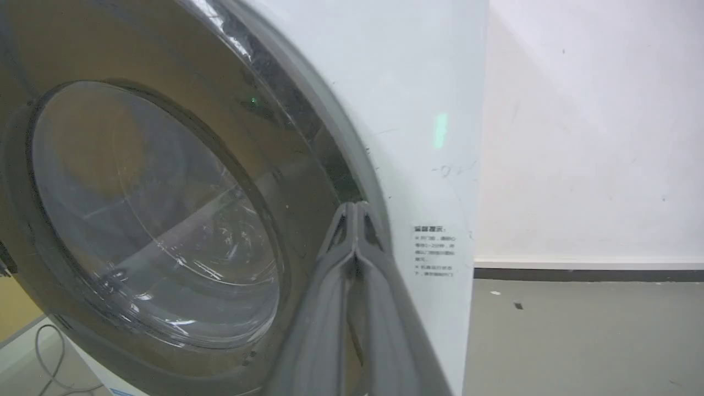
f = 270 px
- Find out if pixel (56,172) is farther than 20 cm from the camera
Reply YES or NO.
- YES
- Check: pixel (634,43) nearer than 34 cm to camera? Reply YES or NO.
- NO
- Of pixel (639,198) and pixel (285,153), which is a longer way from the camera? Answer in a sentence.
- I think pixel (639,198).
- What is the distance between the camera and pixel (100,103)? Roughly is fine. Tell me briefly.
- Roughly 23 cm from the viewpoint.
